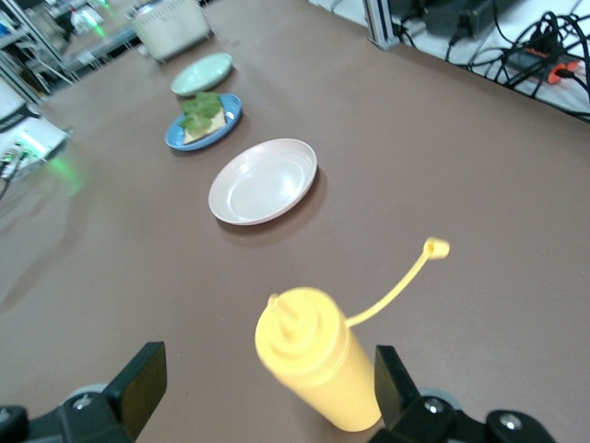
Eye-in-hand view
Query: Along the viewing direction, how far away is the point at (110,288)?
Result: 0.600 meters
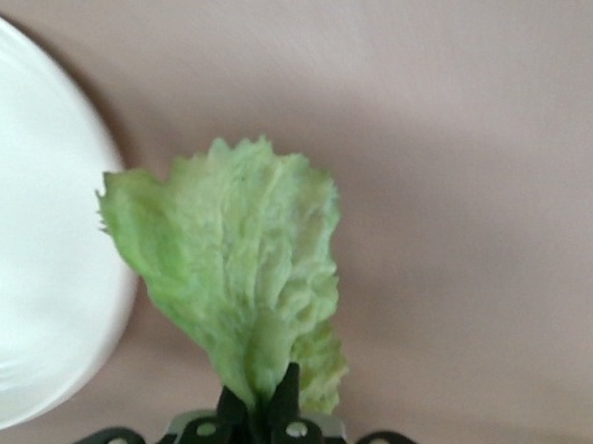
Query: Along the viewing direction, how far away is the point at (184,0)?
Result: 0.206 meters
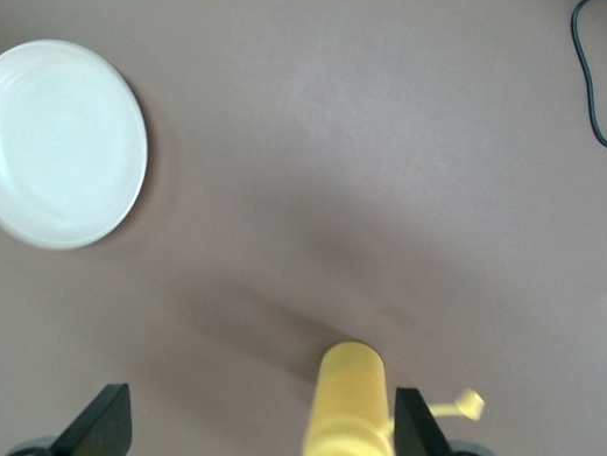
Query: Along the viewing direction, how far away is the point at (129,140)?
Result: 0.444 meters
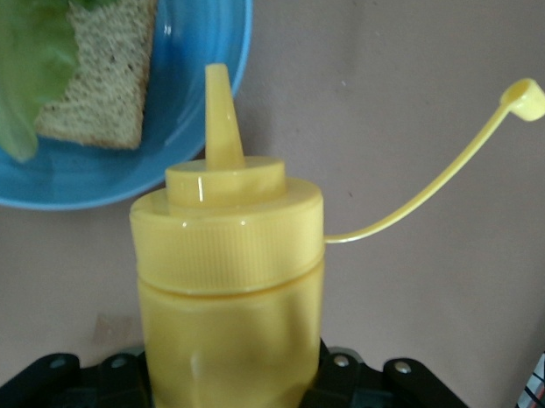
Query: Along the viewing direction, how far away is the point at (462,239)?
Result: 0.295 meters
